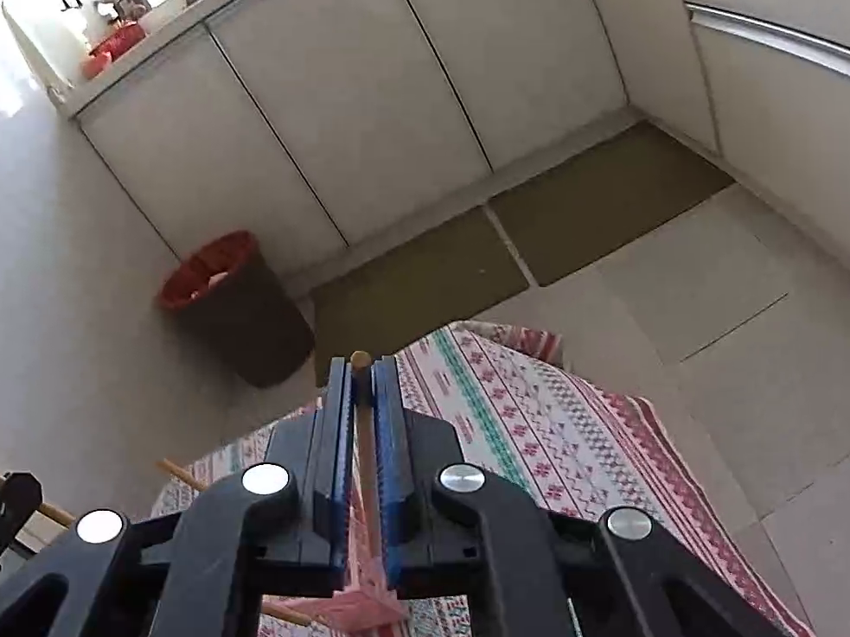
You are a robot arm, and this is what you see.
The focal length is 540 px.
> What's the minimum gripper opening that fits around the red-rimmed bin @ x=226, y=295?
21.5 cm
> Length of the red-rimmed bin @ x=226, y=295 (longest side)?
36.9 cm
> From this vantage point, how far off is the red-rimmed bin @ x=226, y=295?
105.6 cm
